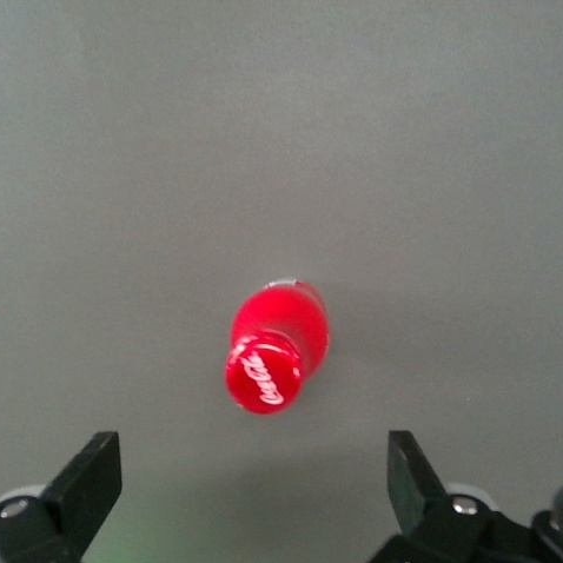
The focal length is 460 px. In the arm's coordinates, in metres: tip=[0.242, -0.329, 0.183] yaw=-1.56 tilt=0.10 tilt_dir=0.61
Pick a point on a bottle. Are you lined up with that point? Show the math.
Bottle: at (278, 330)
Where the gripper would land: (280, 339)
Offset right in the picture: about 0.010 m
Offset up in the picture: about 0.036 m
Picture right, in the arm's axes = (cos(yaw), sin(yaw)) = (cos(-1.56), sin(-1.56)) = (0.011, -1.000)
Picture up, in the arm's axes = (-sin(yaw), cos(yaw)) = (1.000, 0.011)
Move = offset right * picture right + offset up * picture up = 0.010 * (0.011, -1.000) + 0.036 * (1.000, 0.011) = (0.036, -0.010) m
Target = tip + move = (0.242, -0.329) + (0.036, -0.010) = (0.278, -0.339) m
Distance to move = sqrt(0.036^2 + (-0.010)^2) = 0.037 m
Lined up (within 0.02 m)? 0.037 >= 0.02, so no
